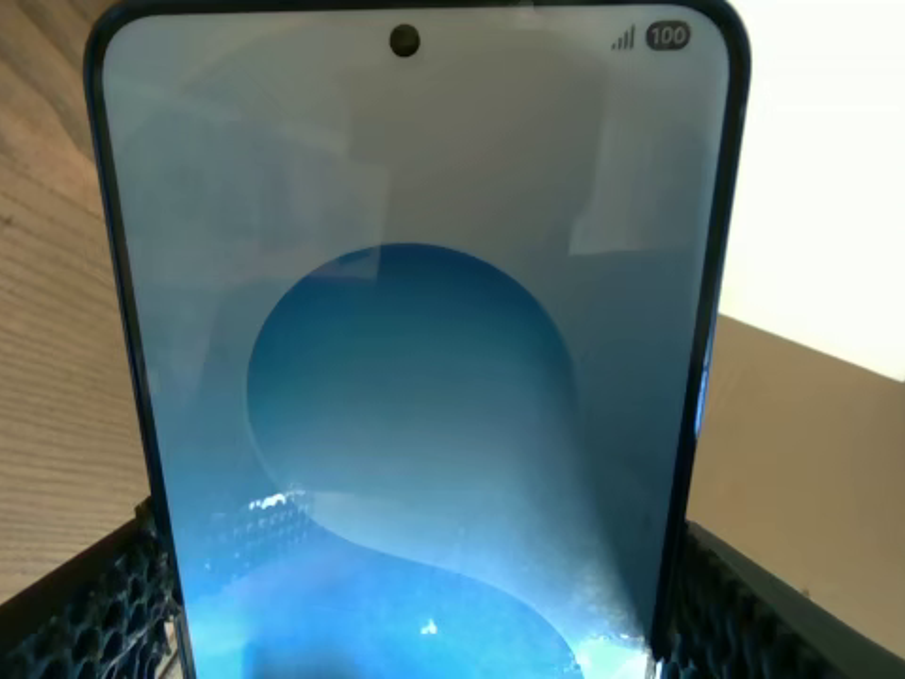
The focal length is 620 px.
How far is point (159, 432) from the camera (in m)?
0.08
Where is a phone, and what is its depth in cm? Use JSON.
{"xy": [417, 178], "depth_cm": 7.1}
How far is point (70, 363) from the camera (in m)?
0.23
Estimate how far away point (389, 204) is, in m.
0.07
